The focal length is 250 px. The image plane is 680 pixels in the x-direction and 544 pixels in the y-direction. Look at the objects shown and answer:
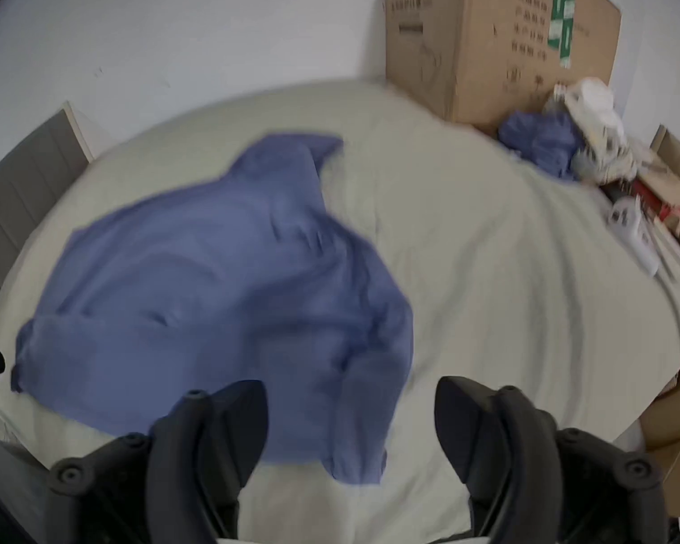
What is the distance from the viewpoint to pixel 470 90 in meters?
0.41

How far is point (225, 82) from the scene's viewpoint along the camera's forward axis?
79.1 centimetres

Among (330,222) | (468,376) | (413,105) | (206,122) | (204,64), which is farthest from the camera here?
(204,64)

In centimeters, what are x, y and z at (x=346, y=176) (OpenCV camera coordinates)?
(0.8, -13.1, 33.4)

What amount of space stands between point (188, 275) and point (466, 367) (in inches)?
10.84

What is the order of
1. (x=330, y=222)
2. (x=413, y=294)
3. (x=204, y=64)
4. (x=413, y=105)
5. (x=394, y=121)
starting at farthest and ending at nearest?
(x=204, y=64), (x=413, y=105), (x=394, y=121), (x=330, y=222), (x=413, y=294)

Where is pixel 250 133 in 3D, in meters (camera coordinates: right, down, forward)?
(-0.191, -0.289, 0.465)

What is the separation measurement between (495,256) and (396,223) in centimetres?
11.7

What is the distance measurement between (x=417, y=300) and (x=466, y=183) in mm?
212

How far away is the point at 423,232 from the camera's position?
26.5 centimetres

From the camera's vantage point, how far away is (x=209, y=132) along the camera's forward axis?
0.51 m

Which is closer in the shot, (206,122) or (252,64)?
(206,122)

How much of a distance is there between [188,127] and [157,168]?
0.25 metres

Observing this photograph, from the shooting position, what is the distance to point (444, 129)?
43.5cm

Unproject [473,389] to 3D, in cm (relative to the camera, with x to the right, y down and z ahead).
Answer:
(5.2, 4.7, 8.4)

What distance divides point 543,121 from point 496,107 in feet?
0.42

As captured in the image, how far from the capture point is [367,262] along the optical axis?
0.690 ft

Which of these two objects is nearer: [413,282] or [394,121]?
[413,282]

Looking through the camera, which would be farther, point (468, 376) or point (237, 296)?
point (237, 296)

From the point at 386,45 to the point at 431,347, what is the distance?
3.685 ft

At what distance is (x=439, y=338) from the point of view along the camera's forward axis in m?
0.20

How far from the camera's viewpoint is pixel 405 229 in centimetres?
26.9

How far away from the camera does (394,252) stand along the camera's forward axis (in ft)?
0.82
